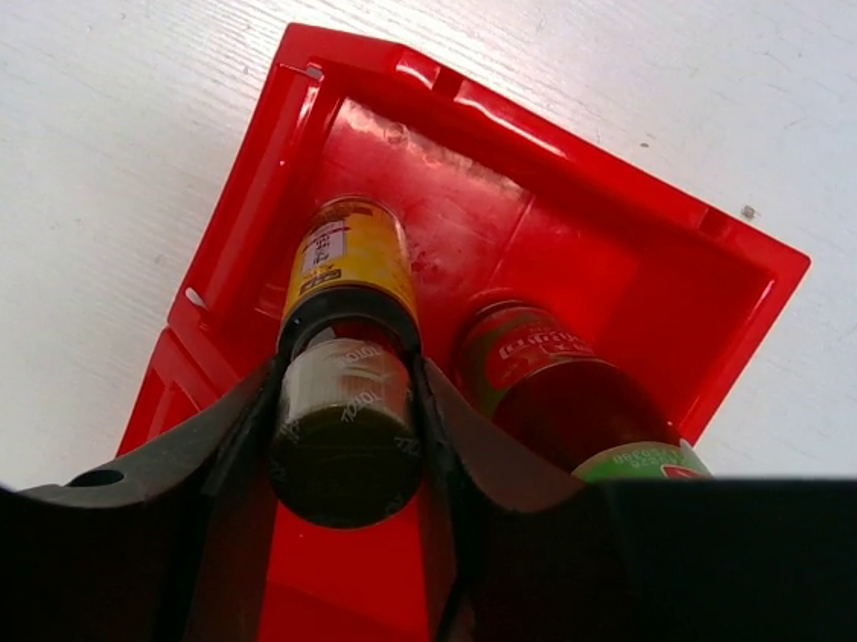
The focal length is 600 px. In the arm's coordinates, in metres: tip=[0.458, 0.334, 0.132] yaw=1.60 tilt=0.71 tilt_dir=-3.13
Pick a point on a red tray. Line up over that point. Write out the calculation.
Red tray: pixel (513, 209)
Where the gripper would land: (351, 368)
Offset right in the picture ≈ 0.064 m
Offset up in the picture ≈ 0.038 m
Picture right, in the arm's axes = (cos(yaw), sin(yaw)) = (cos(1.60), sin(1.60)) = (-0.029, 1.000)
Picture up, in the arm's axes = (-sin(yaw), cos(yaw)) = (-1.000, -0.029)
Move = offset right · picture right + offset up · picture up = 0.064 · (-0.029, 1.000) + 0.038 · (-1.000, -0.029) = (-0.040, 0.063) m
New position = tip + move = (0.458, 0.334) + (-0.040, 0.063) = (0.418, 0.397) m
Distance to move = √((-0.040)² + 0.063²) = 0.075 m
Lined up already (within 0.02 m)? 0.075 ≥ 0.02, so no
